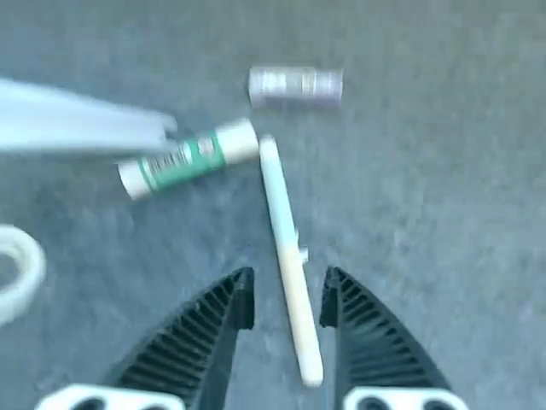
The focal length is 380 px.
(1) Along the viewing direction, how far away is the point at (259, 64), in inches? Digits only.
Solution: 10.2
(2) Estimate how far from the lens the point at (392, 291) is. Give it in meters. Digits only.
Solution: 0.209
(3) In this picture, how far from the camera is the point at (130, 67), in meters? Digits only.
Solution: 0.263
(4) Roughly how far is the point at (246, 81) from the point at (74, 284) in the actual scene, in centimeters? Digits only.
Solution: 16.1
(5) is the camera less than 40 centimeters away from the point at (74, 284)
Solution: Yes.
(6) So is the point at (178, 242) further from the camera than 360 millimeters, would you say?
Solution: No.
